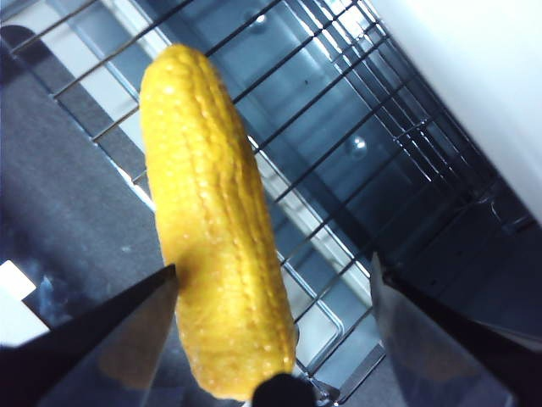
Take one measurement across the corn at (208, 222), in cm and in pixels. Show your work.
Real size ≈ 3.6 cm
Endpoints: (158, 234), (265, 209)
Size in the image = sqrt((265 - 158)^2 + (234 - 209)^2) = 110 px
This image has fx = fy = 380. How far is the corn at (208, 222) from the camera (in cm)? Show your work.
Distance from the camera = focal length * real size / size in the image = 380 * 3.6 / 110 = 12.4 cm
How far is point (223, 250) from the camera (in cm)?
11.6
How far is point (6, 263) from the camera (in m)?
0.211
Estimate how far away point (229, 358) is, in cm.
7.1
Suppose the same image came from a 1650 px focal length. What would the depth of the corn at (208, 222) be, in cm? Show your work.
Distance from the camera = focal length * real size / size in the image = 1650 * 3.6 / 110 = 54.0 cm
